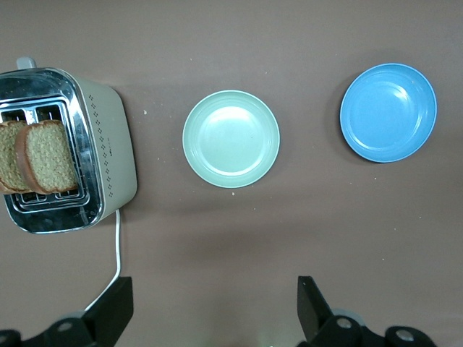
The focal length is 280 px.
- Which way, right or left, should you tell someone standing in front of the camera and facing it to turn so the toaster is straight ahead?
= right
- Turning the camera which way, right or left, would fail to move the toaster toward the centre of the frame?
= right
